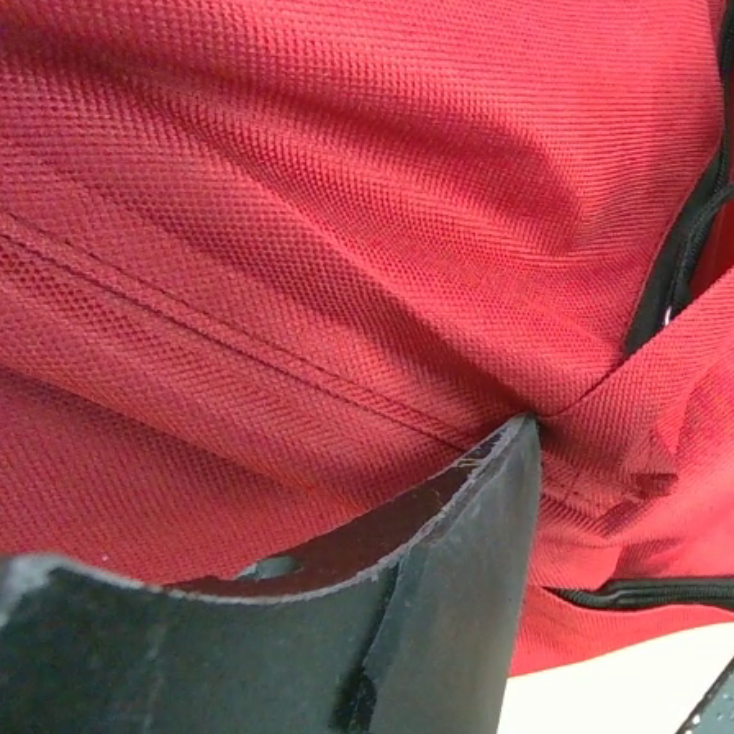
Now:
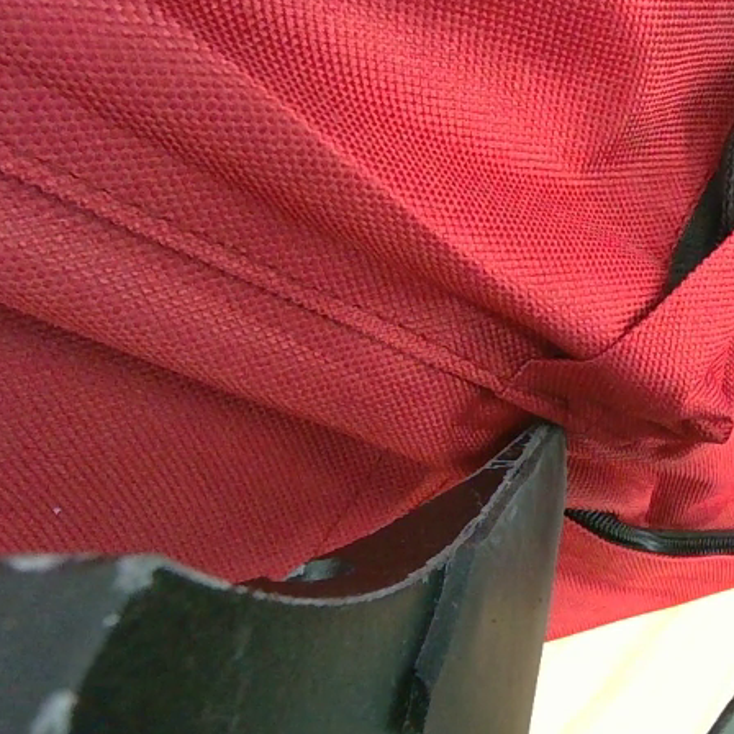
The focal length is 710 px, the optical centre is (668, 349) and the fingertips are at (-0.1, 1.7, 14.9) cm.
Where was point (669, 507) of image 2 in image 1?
[624, 557]
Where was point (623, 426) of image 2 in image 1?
[582, 480]
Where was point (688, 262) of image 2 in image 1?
[644, 336]
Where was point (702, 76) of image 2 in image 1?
[632, 196]
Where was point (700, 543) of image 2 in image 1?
[652, 591]
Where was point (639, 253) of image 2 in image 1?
[601, 342]
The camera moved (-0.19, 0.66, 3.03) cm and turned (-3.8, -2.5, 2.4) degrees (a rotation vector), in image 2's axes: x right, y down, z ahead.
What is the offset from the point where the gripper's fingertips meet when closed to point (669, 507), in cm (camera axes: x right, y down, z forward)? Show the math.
Same point in image 1: (624, 557)
Lens distortion: small
Corrected for the turn = (624, 557) rotated by (3.8, 2.5, -2.4) degrees = (663, 507)
Shift in x = 663 - 669 = -6 px, too small to triangulate
Depth by eye: about 17.9 cm
Right of the camera = (x - centre x) * depth / focal length = (669 - 668) * 17.9 / 710 = 0.0 cm
Down from the camera = (y - centre y) * depth / focal length = (507 - 349) * 17.9 / 710 = 4.0 cm
Offset = (right, down, depth) - fingertips = (0.0, 4.0, 17.9) - (-0.1, 1.7, 14.9) = (0.1, 2.3, 3.0) cm
Between the fingers? no
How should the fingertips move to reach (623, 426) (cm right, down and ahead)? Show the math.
Same point in image 1: (582, 480)
Lens distortion: small
Corrected for the turn = (582, 480) rotated by (3.8, 2.5, -2.4) degrees = (618, 434)
Shift in y = 434 - 426 = 8 px, too small to triangulate
Depth by eye: about 14.7 cm
Right of the camera = (x - centre x) * depth / focal length = (623 - 668) * 14.7 / 710 = -0.9 cm
Down from the camera = (y - centre y) * depth / focal length = (426 - 349) * 14.7 / 710 = 1.6 cm
Offset = (right, down, depth) - fingertips = (-0.9, 1.6, 14.7) - (-0.1, 1.7, 14.9) = (-0.8, -0.1, -0.2) cm
Between the fingers? yes
